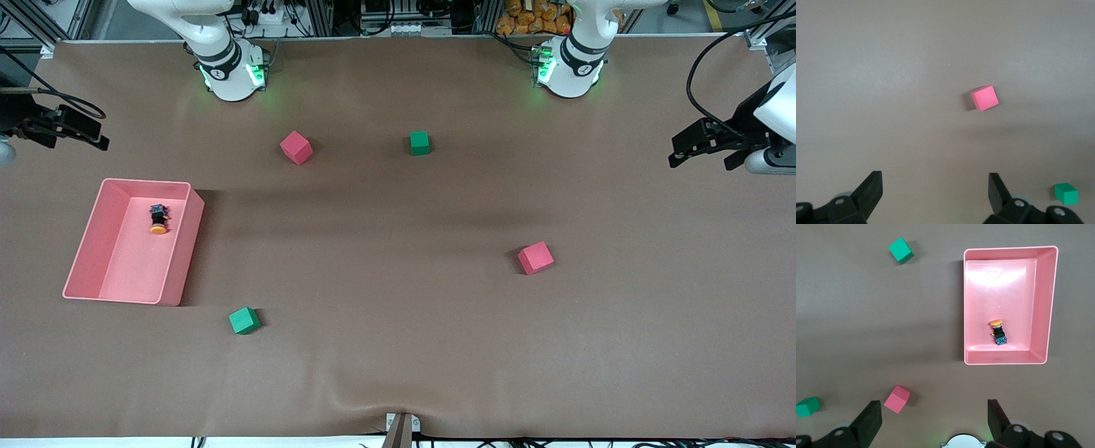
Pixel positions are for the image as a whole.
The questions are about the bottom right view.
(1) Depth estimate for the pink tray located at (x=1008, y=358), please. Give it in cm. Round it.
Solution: Approximately 57 cm.
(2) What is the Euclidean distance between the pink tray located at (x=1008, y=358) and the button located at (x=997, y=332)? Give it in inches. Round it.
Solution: Approximately 3 in.
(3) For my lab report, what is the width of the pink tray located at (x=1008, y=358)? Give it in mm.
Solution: Approximately 256 mm.
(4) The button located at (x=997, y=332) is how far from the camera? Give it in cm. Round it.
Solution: Approximately 59 cm.
